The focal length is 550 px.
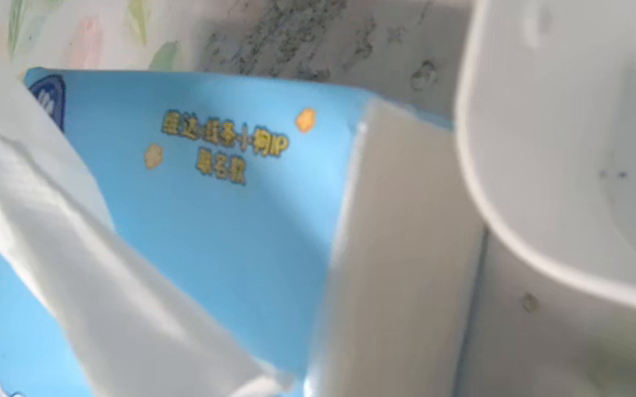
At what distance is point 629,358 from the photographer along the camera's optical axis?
4.26 inches

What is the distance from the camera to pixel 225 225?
0.111 metres

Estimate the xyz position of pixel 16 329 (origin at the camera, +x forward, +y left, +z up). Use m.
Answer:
(0.152, 0.084, -0.034)

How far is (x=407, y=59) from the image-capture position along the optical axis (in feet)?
0.488

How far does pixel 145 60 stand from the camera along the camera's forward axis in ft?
0.786

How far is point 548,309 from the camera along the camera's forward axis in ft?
0.390

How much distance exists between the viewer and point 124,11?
0.259 metres

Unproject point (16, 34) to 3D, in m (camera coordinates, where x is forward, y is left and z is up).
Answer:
(0.354, 0.197, 0.100)

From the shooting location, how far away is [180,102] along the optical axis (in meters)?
0.123

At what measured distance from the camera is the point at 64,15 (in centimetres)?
30.4

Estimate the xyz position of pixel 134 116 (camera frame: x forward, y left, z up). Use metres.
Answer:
(0.133, 0.045, 0.019)

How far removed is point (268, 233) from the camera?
0.104m
